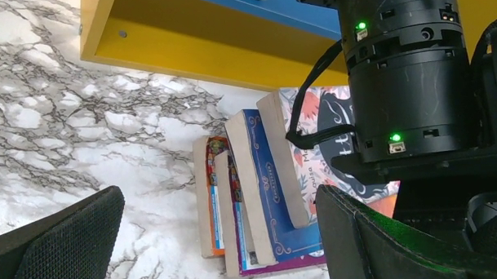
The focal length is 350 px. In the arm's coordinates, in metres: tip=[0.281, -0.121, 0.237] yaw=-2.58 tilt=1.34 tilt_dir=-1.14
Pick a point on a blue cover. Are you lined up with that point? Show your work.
Blue cover: pixel (296, 242)
Going straight down, the gripper lands at: (103, 257)
Error right in the image ≈ 0.152 m
Error up in the image ≈ 0.013 m
Image right, in the arm's axes = (cos(yaw), sin(yaw)) = (cos(-2.58), sin(-2.58)) = (-0.846, -0.533)
Image up, in the arm's axes = (-sin(yaw), cos(yaw)) = (0.533, -0.846)
Move = error right × image right + error up × image up = 0.152 × (-0.846, -0.533) + 0.013 × (0.533, -0.846) = (-0.122, -0.092) m
Goal = tip + move = (0.281, -0.121) + (-0.122, -0.092) = (0.159, -0.213) m
Length of the move = √((-0.122)² + (-0.092)²) = 0.153 m
Lined up (within 0.02 m)? 0.153 ≥ 0.02, so no
